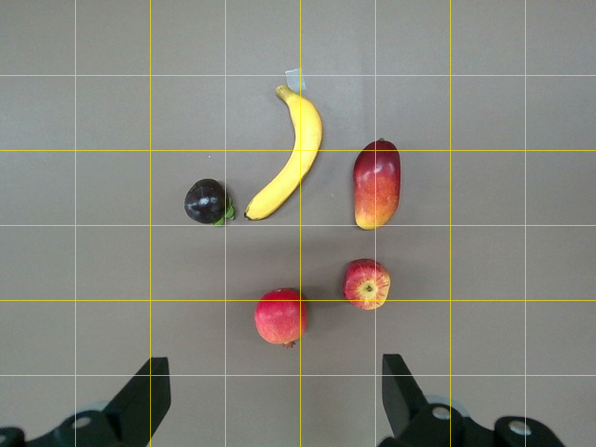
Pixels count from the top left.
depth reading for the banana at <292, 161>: 0.486 metres.
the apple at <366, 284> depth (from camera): 0.489 metres.
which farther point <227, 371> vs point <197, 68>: Point <227, 371>.
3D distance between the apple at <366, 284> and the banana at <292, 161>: 0.195 metres.
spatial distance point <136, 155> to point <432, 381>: 0.579 metres.
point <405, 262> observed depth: 0.543 metres.
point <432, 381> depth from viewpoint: 0.580 metres.
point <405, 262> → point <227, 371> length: 0.338 metres.
